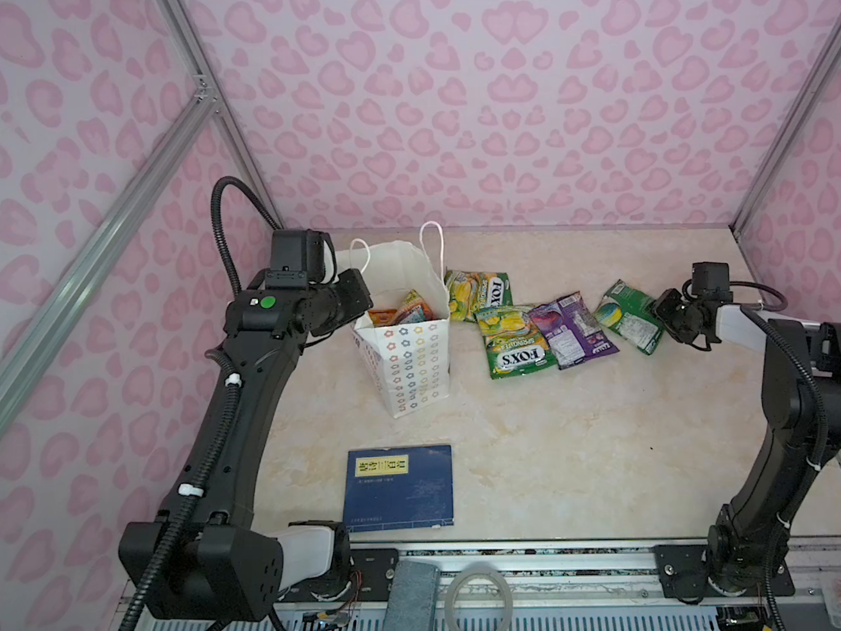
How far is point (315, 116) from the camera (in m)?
1.014
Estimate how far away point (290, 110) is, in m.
1.000
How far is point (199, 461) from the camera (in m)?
0.416
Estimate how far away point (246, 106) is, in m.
0.993
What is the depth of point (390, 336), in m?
0.739
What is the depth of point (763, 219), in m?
1.189
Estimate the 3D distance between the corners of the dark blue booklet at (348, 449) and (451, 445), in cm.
18.3
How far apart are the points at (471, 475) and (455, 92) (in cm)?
74.2
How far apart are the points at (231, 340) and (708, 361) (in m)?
0.893
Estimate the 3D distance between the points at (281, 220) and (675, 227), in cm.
101.7
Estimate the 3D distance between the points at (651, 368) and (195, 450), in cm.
82.0
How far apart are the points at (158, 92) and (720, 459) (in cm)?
118.1
